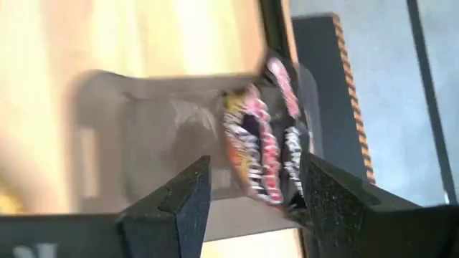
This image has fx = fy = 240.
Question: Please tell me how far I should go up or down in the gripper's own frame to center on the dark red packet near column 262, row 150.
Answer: down 2.6 centimeters

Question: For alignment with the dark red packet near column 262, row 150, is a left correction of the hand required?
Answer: no

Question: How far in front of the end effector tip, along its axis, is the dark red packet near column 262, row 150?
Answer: 7.5 centimeters

